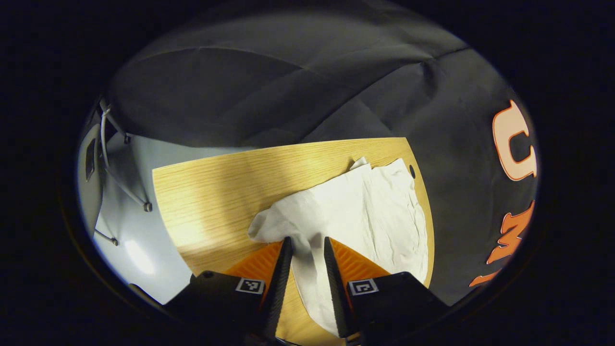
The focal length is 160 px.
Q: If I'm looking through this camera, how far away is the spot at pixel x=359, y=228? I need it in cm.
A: The camera is 21.6 centimeters from the spot at pixel x=359, y=228.
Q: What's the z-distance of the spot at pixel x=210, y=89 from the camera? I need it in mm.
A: That's 337 millimeters.
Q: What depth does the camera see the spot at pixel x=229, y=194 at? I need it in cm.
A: 13.1 centimeters from the camera.
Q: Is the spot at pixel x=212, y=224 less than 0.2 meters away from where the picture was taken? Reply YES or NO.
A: YES
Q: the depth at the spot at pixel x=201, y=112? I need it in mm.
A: I'd say 427 millimeters.
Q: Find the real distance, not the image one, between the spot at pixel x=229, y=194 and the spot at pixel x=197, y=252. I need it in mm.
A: approx 72 millimeters
